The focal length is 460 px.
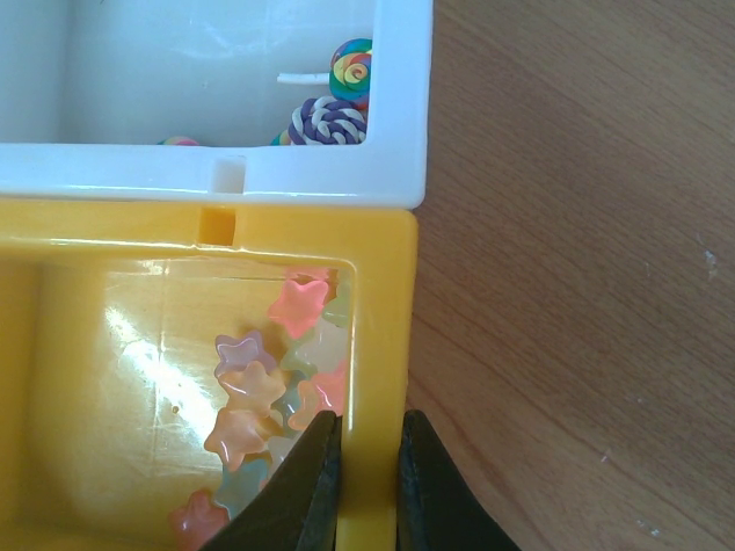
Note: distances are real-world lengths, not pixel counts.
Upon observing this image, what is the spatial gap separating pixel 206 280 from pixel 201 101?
0.231 ft

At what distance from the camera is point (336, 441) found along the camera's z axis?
7.8 centimetres

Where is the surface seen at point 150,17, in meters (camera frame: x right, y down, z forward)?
(-0.086, -0.102, 0.178)

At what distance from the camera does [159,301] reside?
0.163 m

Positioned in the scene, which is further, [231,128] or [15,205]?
[231,128]

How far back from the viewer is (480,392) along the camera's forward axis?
5.70 inches

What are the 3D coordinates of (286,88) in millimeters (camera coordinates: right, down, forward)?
(-30, -69, 167)

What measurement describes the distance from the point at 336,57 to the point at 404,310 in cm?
10.5

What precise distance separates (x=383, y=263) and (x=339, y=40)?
11.9cm

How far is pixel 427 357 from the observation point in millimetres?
149

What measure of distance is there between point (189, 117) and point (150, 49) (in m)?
0.033

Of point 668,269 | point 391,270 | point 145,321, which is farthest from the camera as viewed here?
point 145,321

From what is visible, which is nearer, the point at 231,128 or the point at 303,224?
the point at 303,224

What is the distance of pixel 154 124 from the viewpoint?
0.177m

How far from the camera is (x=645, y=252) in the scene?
0.454 feet

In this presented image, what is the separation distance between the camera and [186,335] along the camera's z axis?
161mm

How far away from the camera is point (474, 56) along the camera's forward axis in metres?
0.153

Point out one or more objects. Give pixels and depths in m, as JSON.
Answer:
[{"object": "orange bin", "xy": [380, 323], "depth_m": 0.078}]
